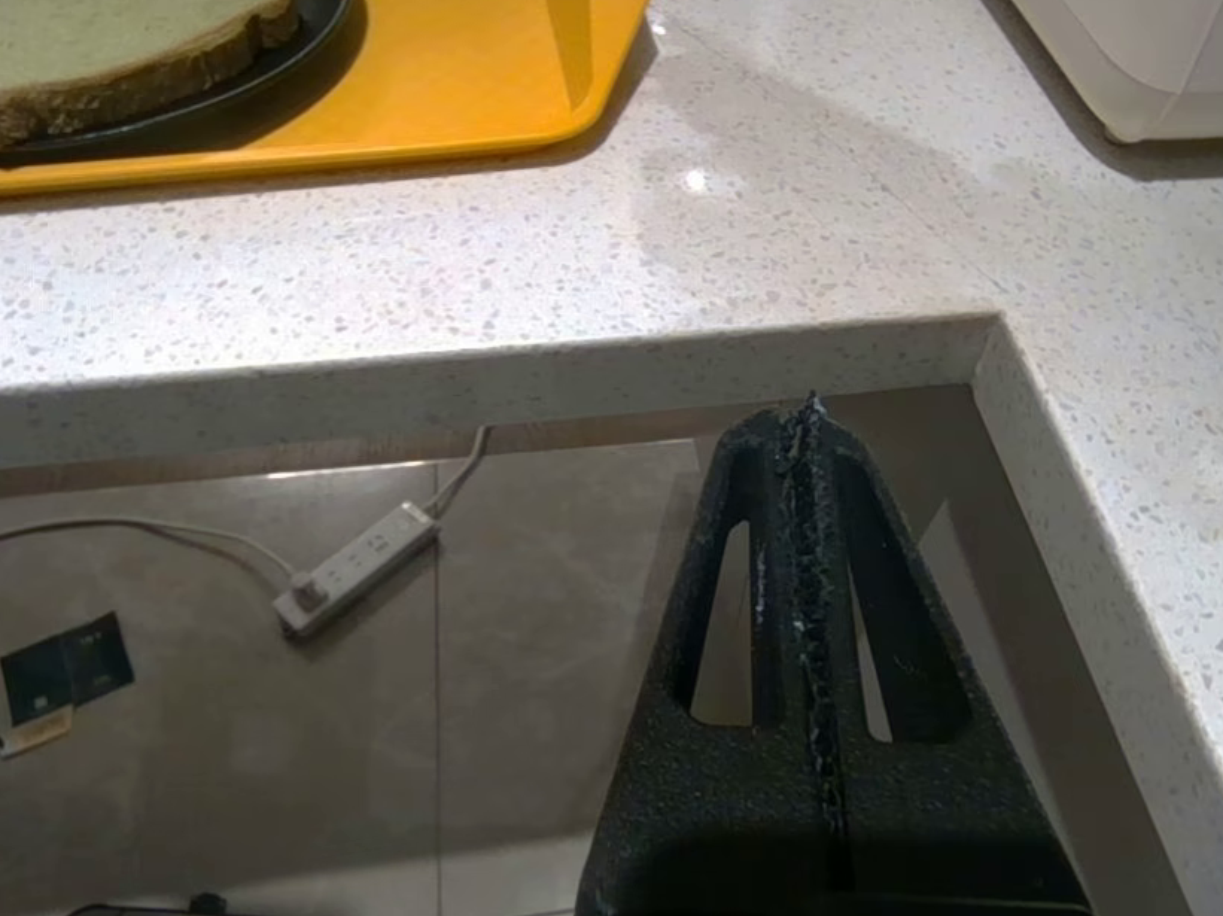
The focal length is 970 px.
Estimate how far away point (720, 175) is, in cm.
35.8
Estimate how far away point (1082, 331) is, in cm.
32.5
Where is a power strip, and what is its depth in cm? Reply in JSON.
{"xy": [370, 559], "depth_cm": 119.2}
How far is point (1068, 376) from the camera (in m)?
0.31
